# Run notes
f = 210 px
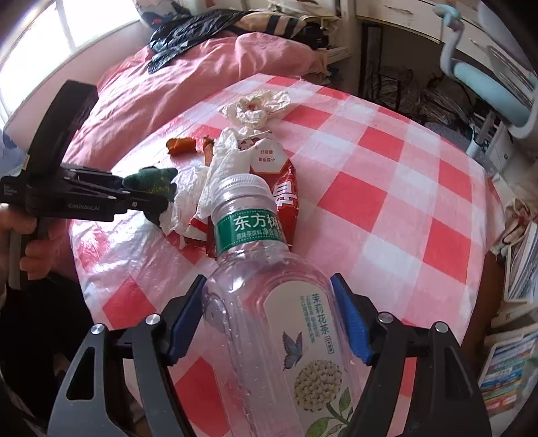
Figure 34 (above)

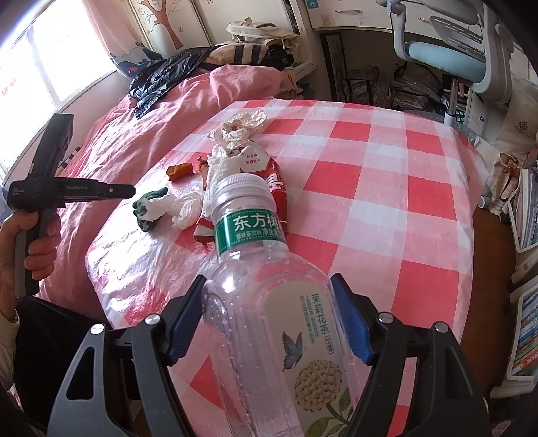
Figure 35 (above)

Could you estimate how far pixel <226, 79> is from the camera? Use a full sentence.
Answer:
The distance from the camera to pixel <226, 79> comes out to 0.499 m.
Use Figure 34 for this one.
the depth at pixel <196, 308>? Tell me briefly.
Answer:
The z-distance from the camera to pixel <196, 308> is 0.091 m.
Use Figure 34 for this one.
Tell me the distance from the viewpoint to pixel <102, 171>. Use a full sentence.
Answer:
From where the picture was taken, pixel <102, 171> is about 0.171 m away.
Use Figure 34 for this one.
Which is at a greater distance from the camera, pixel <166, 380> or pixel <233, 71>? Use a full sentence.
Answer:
Of pixel <166, 380> and pixel <233, 71>, the camera is farther from pixel <233, 71>.
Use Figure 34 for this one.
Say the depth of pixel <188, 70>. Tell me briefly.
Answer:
The photo places pixel <188, 70> at a depth of 0.360 m.
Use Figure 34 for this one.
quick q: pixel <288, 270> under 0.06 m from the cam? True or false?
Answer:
false
